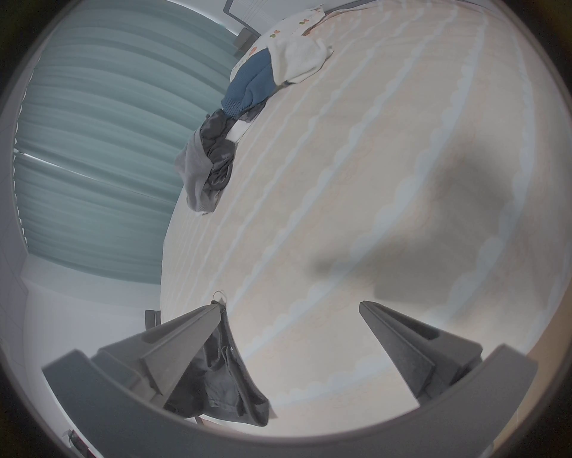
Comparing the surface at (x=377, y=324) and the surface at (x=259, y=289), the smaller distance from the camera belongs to the surface at (x=377, y=324).
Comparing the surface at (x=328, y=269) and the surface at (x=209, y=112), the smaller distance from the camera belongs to the surface at (x=328, y=269).
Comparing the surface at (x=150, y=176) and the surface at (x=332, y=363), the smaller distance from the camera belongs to the surface at (x=332, y=363).
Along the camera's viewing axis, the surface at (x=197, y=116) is 102.7 cm out.
